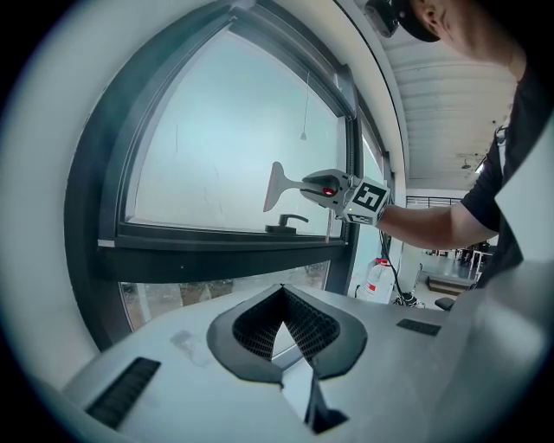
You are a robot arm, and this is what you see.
Input: How much farther off is point <304, 166> than point <259, 156>?
Output: By about 0.122 metres.
Input: I need to know which is nearer the camera, point <228, 198> or point <293, 157>.
Output: Should be point <228, 198>.
Input: At what distance from the camera does point <349, 283> appear?
Output: It's roughly 0.668 metres from the lens.
Input: How far does the squeegee seen at <275, 185> lie from the point of view of this shot?
Output: 0.342 metres or so.
Input: Camera-to-point <384, 144> range?
Output: That's 1.665 metres.
Input: Please tell me the depth of point <292, 259> as seen from the camera.
Output: 0.402 metres from the camera.
